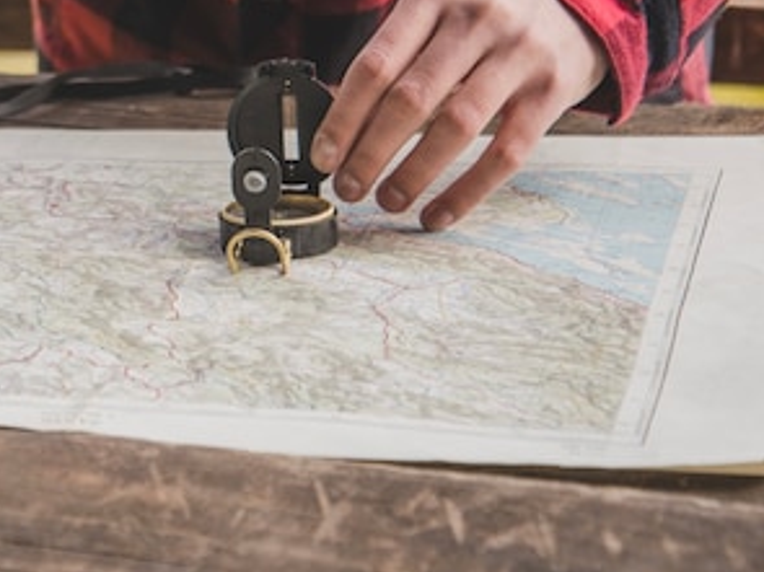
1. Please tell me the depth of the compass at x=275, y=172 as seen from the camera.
roughly 46.5 inches
